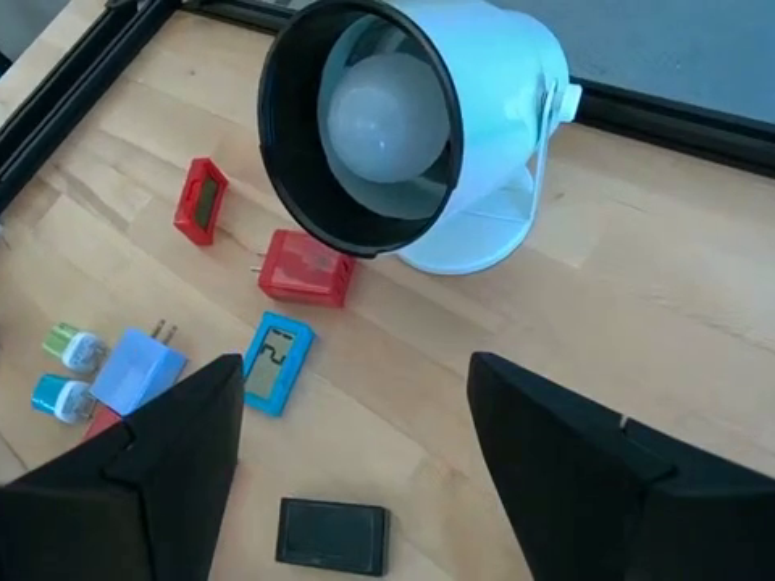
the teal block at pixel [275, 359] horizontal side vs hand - Left
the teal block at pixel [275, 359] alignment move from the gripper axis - 4 cm to the left; 11 cm down
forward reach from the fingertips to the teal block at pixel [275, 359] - 22 cm
